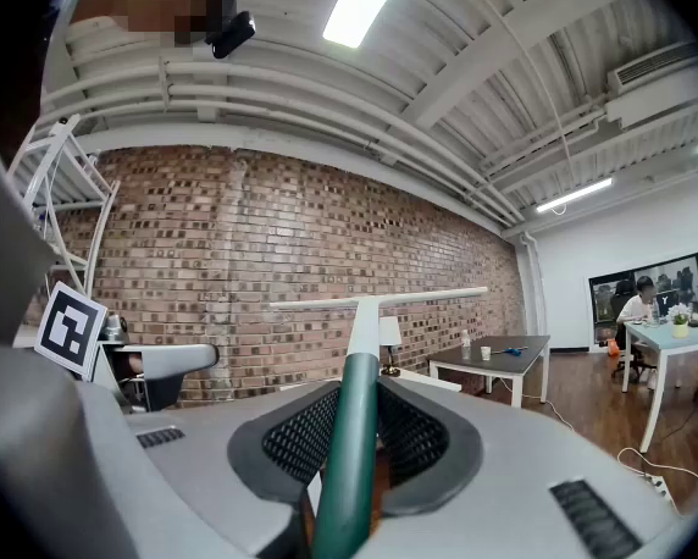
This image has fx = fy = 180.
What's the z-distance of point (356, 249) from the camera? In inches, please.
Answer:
Depth: 53.9 inches.
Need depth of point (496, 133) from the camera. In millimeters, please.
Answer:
Estimated at 1392 millimeters.
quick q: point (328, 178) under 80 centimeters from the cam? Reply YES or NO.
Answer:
NO
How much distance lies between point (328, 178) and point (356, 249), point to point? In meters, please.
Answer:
I get 0.632 meters.
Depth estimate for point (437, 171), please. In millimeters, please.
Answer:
I'd say 1717 millimeters.
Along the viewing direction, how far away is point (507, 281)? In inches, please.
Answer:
Maybe 101.8 inches.
